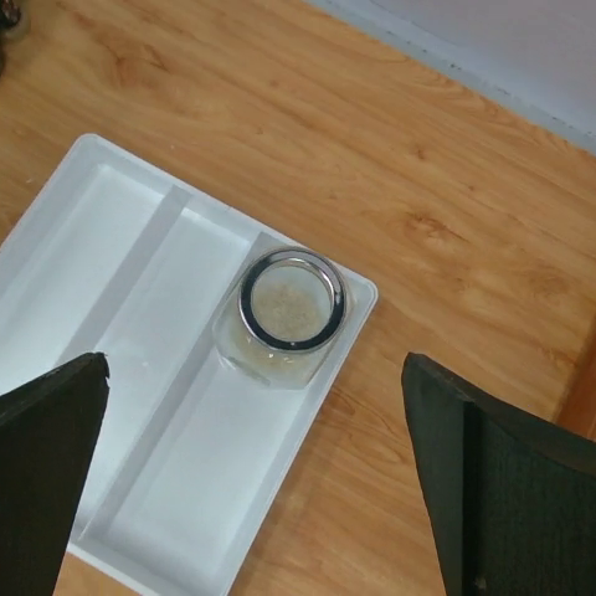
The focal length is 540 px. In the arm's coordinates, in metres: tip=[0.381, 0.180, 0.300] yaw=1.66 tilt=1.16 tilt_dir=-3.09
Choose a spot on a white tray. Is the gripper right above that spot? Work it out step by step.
White tray: pixel (109, 276)
Where the gripper would land: (236, 423)
Error right in the picture ≈ -0.107 m
Error up in the picture ≈ 0.116 m
Picture right, in the arm's axes = (cos(yaw), sin(yaw)) = (cos(1.66), sin(1.66)) = (-0.089, 0.996)
Picture up, in the arm's axes = (-sin(yaw), cos(yaw)) = (-0.996, -0.089)
Move = error right * picture right + error up * picture up = -0.107 * (-0.089, 0.996) + 0.116 * (-0.996, -0.089) = (-0.106, -0.117) m
Goal = tip + move = (0.381, 0.180) + (-0.106, -0.117) = (0.275, 0.063) m
Distance to move = sqrt((-0.106)^2 + (-0.117)^2) = 0.158 m
Lined up (within 0.02 m)? 0.158 >= 0.02, so no
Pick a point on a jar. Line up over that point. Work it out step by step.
Jar: pixel (281, 319)
Where the gripper would land: (236, 423)
Error right in the picture ≈ 0.024 m
Error up in the picture ≈ 0.057 m
Picture right, in the arm's axes = (cos(yaw), sin(yaw)) = (cos(1.66), sin(1.66)) = (-0.089, 0.996)
Picture up, in the arm's axes = (-sin(yaw), cos(yaw)) = (-0.996, -0.089)
Move = error right * picture right + error up * picture up = 0.024 * (-0.089, 0.996) + 0.057 * (-0.996, -0.089) = (-0.059, 0.019) m
Goal = tip + move = (0.381, 0.180) + (-0.059, 0.019) = (0.322, 0.199) m
Distance to move = sqrt((-0.059)^2 + 0.019^2) = 0.062 m
Already lined up (within 0.02 m)? 0.062 >= 0.02, so no
